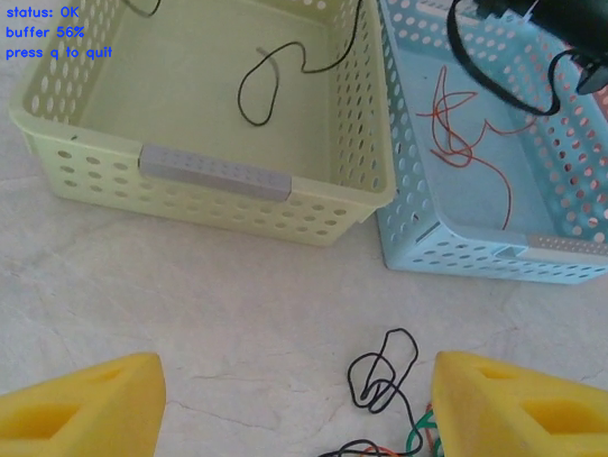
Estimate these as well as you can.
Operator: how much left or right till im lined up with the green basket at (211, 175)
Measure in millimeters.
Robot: left 43 millimetres
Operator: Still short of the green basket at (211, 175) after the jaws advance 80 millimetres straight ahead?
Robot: yes
